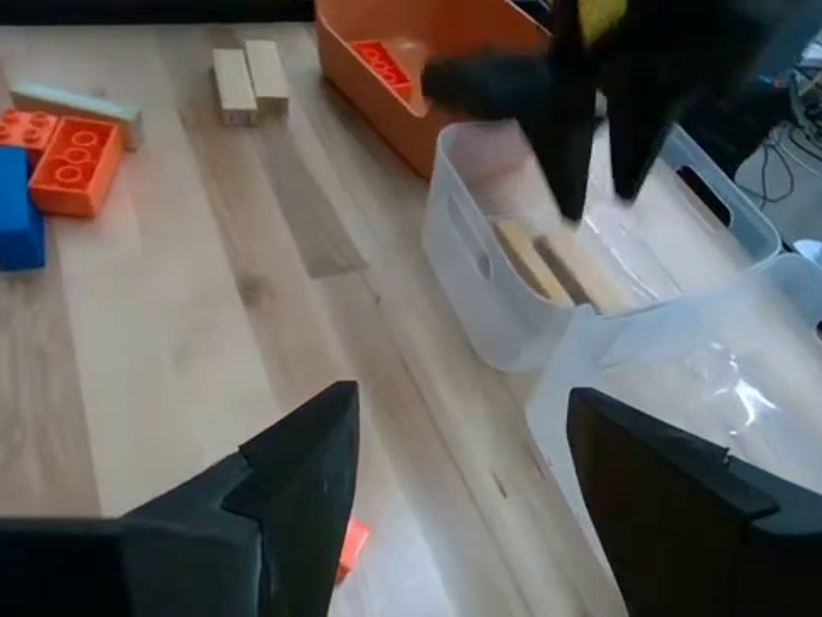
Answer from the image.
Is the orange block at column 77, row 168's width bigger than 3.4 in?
no

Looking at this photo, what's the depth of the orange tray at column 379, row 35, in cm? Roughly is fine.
51

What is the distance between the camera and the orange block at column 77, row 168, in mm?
331

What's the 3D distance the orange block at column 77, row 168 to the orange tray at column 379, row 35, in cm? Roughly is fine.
29

